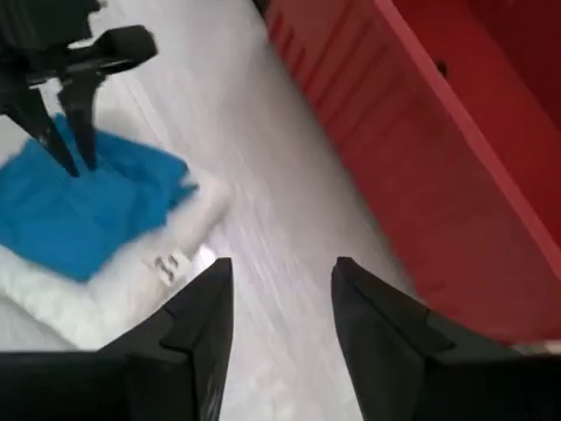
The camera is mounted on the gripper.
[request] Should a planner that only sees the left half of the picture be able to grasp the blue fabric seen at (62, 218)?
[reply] Yes.
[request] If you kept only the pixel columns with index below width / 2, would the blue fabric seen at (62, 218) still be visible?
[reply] Yes.
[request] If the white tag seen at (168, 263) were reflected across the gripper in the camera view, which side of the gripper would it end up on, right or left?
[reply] Right.
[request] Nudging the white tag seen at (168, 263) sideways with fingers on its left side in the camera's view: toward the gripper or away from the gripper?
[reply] Toward the gripper.
